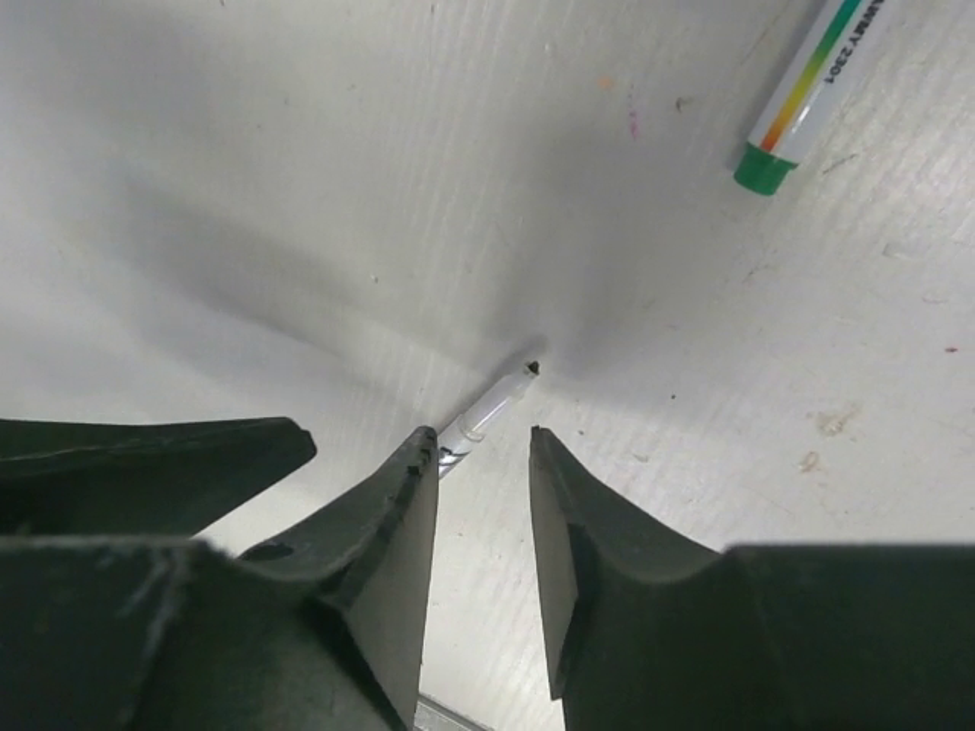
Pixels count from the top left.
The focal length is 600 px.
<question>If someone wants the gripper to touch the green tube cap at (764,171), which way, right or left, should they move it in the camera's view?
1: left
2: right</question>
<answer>2</answer>
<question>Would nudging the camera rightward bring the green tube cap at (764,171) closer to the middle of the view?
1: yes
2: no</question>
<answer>1</answer>
